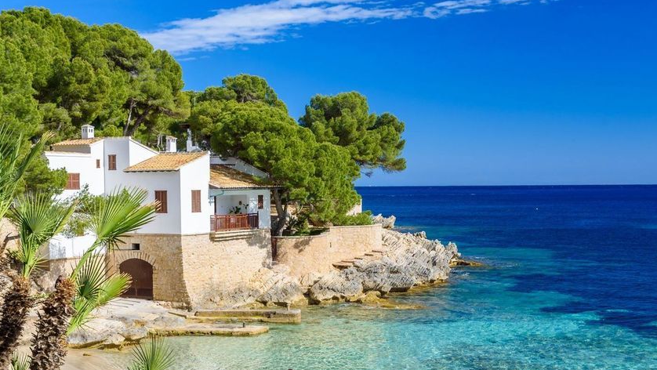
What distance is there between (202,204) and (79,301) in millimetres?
22835

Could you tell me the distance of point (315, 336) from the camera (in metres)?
26.7

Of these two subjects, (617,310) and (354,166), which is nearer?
(617,310)

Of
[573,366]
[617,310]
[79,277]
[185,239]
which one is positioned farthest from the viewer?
[617,310]

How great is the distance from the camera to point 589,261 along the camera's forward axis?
5676 centimetres

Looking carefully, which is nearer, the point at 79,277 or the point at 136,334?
the point at 79,277

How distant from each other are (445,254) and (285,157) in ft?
52.9

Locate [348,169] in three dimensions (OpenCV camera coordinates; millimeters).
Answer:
(1187, -906, 41257)

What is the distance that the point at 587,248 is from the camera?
223 feet

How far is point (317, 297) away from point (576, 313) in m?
12.8

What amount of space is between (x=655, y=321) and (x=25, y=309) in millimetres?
31539

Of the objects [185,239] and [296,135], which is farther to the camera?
[296,135]

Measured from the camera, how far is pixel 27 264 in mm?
7020

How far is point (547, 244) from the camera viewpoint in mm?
71319

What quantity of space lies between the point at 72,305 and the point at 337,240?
31.0 m

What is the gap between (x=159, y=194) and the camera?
29.8m

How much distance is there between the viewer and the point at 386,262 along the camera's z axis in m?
37.7

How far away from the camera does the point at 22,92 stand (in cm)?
2853

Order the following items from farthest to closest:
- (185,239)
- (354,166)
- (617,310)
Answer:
(354,166) > (617,310) > (185,239)

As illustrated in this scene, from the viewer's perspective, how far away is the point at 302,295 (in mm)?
34107

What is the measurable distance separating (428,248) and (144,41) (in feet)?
80.3

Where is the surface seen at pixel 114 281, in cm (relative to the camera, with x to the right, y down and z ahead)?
(-231, 104, 740)

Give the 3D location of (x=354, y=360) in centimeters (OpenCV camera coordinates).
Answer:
(89, 600, 2339)
